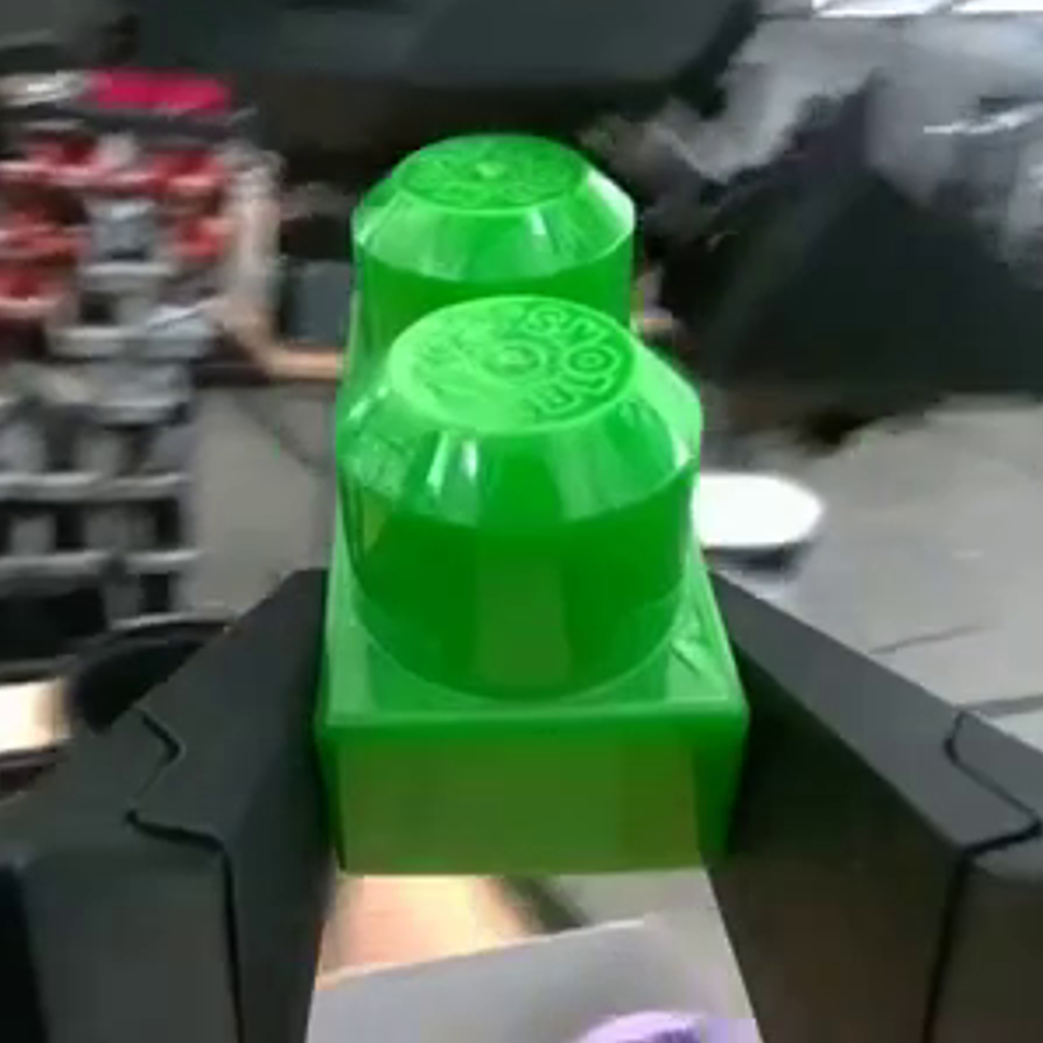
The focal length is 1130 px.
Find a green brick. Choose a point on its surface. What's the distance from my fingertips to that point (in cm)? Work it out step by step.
Where the fingertips would meet: pixel (507, 616), depth ≈ 10.9 cm
Green brick: pixel (523, 610), depth ≈ 7.7 cm
Ahead = object depth - fingertip depth = 7.7 - 10.9 = -3.2 cm
Right of the fingertips ≈ -0.2 cm
Down from the fingertips ≈ -0.6 cm
Distance = √(ahead² + right² + down²) = √((-3.2)² + (-0.2)² + (-0.6)²) = 3.3 cm
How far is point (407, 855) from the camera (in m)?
0.086
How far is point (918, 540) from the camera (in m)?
3.807
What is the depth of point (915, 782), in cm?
6.5
